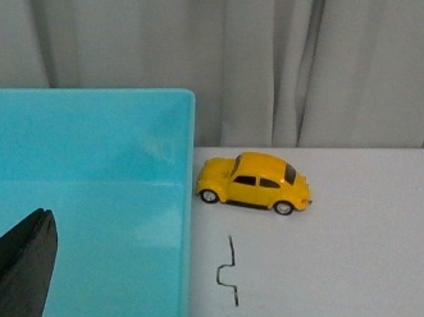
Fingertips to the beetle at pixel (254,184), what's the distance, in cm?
36.0 cm
